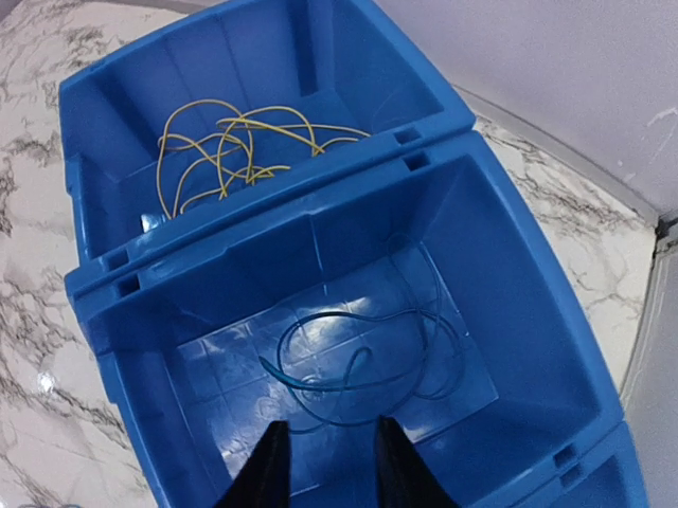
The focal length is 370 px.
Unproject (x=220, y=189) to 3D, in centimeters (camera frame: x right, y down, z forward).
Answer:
(-8.1, -4.5, 26.1)

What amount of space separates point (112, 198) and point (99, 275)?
0.155 meters

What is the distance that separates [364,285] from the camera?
9.68 inches

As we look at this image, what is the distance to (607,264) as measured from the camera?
0.812 ft

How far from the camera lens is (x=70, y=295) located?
13.4cm

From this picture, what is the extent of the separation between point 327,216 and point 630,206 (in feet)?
1.015

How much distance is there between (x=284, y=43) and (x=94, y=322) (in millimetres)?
215

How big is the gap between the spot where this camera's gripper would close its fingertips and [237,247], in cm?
8.2

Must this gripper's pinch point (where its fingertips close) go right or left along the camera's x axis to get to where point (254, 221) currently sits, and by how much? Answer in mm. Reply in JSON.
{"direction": "left", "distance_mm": 31}

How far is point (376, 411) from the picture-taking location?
22.1 centimetres

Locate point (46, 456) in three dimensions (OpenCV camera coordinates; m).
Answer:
(-0.241, 0.174, 0.210)

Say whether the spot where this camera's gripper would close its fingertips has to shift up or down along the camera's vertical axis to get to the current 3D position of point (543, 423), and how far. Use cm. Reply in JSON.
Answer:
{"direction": "down", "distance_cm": 3.2}

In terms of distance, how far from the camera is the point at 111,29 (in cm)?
36.0

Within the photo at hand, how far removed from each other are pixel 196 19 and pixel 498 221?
0.208 metres

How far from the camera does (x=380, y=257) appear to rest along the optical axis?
0.248 meters

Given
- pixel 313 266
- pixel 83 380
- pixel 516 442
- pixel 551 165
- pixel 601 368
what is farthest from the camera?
pixel 551 165

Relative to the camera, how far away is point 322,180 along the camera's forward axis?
0.478ft

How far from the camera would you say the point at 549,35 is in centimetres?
21.3

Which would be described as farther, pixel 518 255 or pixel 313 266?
pixel 313 266

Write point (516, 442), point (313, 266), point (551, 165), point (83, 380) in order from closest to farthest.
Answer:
point (516, 442), point (313, 266), point (83, 380), point (551, 165)

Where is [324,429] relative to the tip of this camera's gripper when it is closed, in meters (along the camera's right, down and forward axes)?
(-0.005, 0.063, 0.124)

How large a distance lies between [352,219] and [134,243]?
0.097 m

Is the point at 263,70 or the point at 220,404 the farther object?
the point at 263,70

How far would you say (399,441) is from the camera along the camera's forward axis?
0.078 metres

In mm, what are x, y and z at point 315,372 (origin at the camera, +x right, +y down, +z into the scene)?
(-10, 79, 230)

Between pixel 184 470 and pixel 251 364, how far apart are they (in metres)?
0.085

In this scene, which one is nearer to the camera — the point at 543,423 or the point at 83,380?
the point at 543,423
